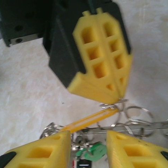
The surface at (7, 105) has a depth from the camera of 317 mm.
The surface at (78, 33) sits 83 mm from the camera.
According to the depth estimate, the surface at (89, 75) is 87 mm from the camera.
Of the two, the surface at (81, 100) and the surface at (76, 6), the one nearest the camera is the surface at (76, 6).
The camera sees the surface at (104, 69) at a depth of 96 mm.
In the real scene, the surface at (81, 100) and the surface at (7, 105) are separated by 178 mm, point to point.
